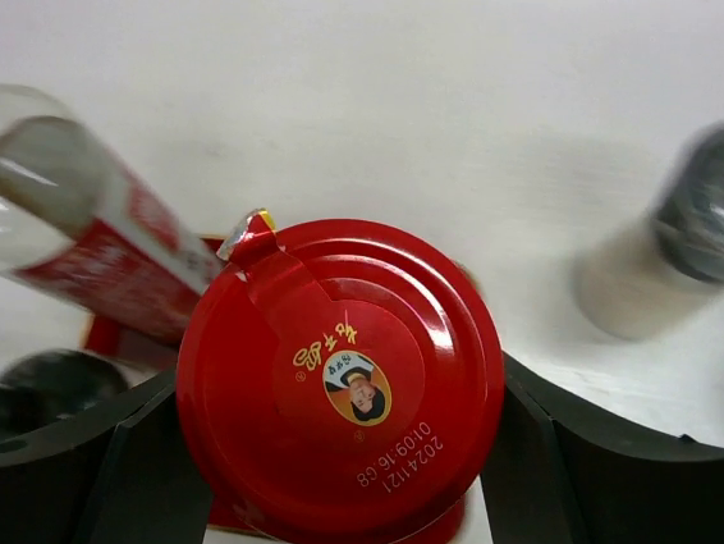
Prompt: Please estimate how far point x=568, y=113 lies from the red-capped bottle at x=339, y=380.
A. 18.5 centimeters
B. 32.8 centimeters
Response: B.

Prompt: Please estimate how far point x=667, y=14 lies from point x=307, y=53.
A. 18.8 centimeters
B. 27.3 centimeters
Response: B.

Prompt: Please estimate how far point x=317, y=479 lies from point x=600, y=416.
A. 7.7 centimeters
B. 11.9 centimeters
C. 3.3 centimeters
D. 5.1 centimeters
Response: D.

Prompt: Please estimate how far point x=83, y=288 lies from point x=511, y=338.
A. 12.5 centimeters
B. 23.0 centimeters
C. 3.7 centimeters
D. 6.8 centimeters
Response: B.

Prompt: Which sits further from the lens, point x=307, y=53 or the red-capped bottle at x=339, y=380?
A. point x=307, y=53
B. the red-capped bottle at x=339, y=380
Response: A.

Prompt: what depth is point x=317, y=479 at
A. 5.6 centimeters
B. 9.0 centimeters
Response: B.

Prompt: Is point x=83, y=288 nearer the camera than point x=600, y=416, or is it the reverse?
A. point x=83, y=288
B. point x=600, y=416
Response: B.

